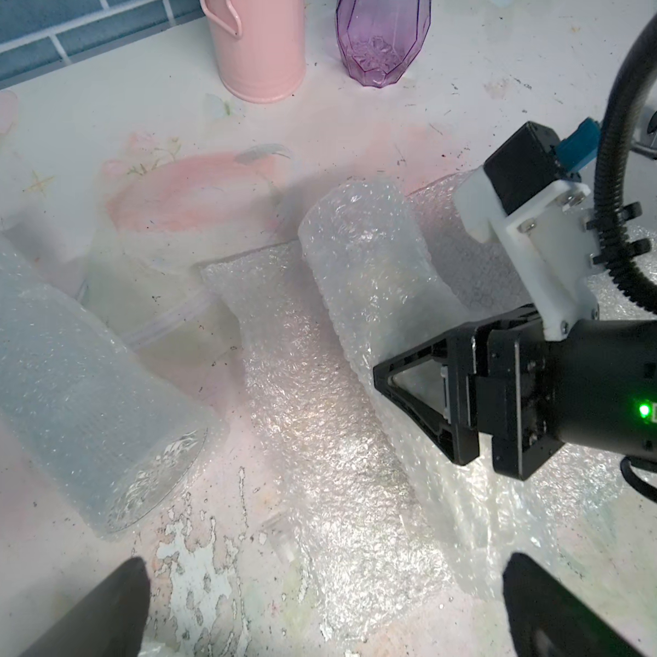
With respect to the fingers, the purple vase at column 364, row 26 is located on the right.
Only counting the approach direction, the purple vase at column 364, row 26 is forward of the fingertip plane by 0.369 m.
Aligning the claw with the pink pen cup at column 255, row 28 in the gripper frame takes 0.060 m to the left and 0.176 m up.
For the fingers to line up with the bubble wrap at column 372, row 555, the hand should shift 0.036 m to the right.
Along the tool axis, the pink pen cup at column 255, row 28 sits beyond the tool tip by 0.334 m.
In my own camera frame, to point at the purple vase at column 364, row 26 I have to go up.
